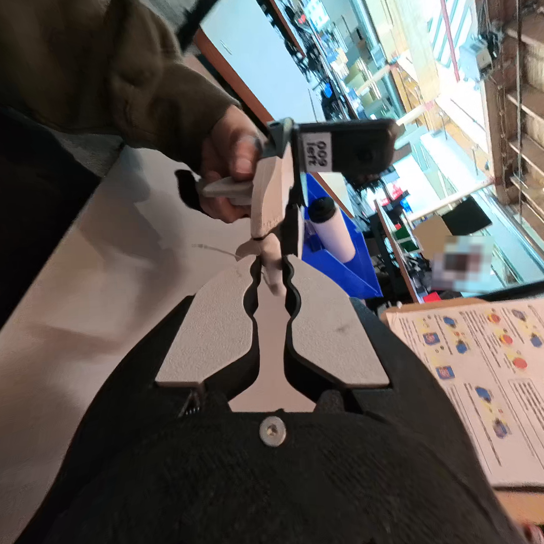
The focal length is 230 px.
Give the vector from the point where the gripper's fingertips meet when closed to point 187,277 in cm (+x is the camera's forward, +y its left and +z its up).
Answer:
(13.5, 10.4, -1.5)

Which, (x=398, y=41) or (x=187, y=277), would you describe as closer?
(x=187, y=277)

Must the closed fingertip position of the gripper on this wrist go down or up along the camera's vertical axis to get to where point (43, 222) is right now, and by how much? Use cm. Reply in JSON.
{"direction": "up", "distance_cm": 3.5}

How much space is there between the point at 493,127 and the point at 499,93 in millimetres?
671

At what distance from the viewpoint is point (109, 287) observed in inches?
8.32

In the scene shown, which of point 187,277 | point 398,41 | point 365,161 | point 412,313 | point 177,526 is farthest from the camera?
point 398,41

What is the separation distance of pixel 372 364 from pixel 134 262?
0.808 feet

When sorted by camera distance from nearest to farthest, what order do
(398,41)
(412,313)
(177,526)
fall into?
(177,526), (412,313), (398,41)

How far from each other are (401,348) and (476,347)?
52.2cm

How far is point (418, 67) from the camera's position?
15.774 feet

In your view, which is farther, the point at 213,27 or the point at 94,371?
the point at 213,27

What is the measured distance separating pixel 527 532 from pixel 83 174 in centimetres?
104.8

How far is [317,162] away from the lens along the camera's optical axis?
23.0 cm

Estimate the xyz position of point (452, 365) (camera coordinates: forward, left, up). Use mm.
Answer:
(432, -343, -177)

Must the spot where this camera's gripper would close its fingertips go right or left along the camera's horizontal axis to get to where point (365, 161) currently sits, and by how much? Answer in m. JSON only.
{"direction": "right", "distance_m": 0.085}

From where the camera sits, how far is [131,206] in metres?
0.259

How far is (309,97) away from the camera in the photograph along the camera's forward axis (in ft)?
4.242

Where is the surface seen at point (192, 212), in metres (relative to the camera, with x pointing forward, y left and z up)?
(0.329, 0.115, 0.086)

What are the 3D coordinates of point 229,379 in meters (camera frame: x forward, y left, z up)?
(0.068, 0.013, -0.032)

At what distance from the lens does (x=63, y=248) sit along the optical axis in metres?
0.195

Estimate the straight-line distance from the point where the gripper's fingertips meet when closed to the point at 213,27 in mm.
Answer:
745

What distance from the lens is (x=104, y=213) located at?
0.767ft

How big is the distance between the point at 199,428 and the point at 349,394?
39mm

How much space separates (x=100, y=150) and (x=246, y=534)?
35.4 cm

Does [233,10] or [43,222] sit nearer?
[43,222]

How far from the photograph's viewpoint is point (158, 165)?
12.37 inches

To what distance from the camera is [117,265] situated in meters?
0.224
